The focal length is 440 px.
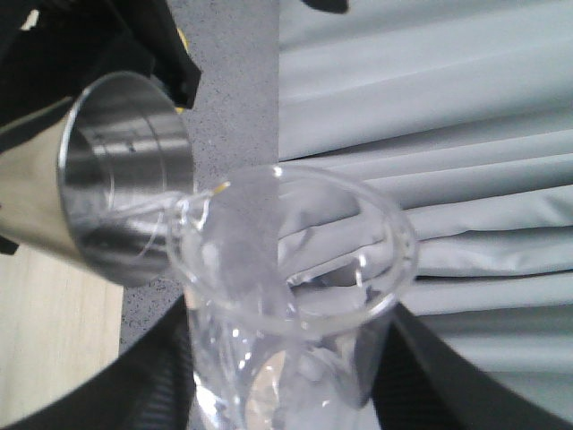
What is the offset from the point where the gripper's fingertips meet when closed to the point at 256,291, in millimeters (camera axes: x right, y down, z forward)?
(-12, -3, 32)

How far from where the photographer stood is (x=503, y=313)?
0.504m

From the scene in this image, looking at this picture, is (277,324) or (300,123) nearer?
(277,324)

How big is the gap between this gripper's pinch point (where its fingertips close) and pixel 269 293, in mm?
35

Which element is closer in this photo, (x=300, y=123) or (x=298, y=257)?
(x=298, y=257)

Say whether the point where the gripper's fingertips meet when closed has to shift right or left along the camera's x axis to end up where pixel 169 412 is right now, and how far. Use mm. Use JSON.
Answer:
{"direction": "left", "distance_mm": 24}

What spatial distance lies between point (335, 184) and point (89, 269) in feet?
0.305

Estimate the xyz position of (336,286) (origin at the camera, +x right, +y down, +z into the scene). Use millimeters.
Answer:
(16, 28, 151)

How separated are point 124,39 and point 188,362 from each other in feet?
0.305

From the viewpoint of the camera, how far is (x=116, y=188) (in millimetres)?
115

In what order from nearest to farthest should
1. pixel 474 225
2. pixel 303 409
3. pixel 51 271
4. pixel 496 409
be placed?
pixel 496 409 < pixel 303 409 < pixel 51 271 < pixel 474 225

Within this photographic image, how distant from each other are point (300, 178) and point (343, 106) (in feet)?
1.721

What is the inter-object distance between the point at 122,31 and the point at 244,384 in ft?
0.339

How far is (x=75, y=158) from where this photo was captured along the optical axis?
11.0cm

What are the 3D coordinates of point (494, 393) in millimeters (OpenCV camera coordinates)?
(33, 30, 70)

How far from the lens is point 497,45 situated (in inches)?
24.03

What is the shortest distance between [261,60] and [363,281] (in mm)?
546

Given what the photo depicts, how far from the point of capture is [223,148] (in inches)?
19.75

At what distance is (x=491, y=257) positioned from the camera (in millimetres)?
512

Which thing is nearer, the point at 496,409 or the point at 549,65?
the point at 496,409

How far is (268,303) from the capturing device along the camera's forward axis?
14.9 centimetres

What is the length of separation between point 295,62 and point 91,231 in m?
0.651

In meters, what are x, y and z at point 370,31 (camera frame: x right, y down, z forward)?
(0.126, -0.273, 0.692)

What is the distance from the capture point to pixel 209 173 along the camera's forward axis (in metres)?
0.466

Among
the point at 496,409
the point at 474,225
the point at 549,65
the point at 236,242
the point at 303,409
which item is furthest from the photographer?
the point at 549,65

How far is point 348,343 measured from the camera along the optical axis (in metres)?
0.097

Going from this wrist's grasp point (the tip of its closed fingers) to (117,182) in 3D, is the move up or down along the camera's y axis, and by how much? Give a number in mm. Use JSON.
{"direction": "up", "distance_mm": 38}
